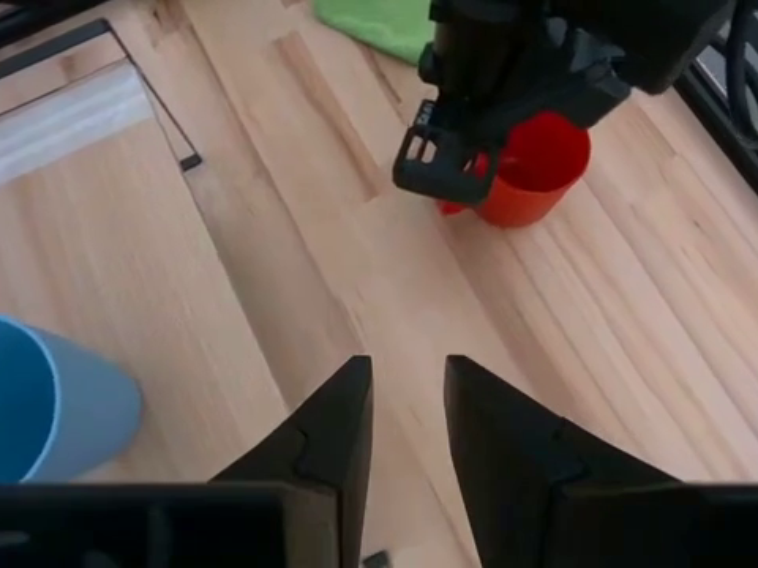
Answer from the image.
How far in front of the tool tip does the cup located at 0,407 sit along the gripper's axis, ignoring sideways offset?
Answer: Approximately 0.124 meters
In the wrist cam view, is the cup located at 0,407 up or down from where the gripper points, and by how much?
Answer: Down: 0.093 meters
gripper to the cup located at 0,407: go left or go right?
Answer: Left
